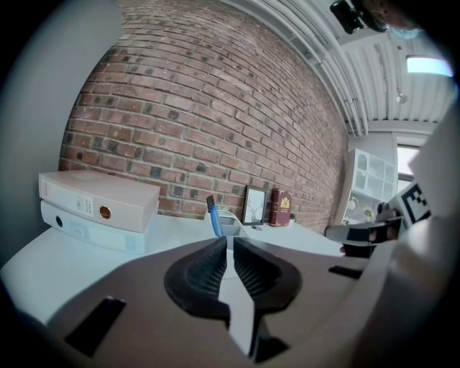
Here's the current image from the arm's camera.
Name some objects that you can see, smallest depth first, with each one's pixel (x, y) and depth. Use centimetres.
1. white desk organizer: [231, 226], 29.3 cm
2. dark red book: [279, 215], 60.3 cm

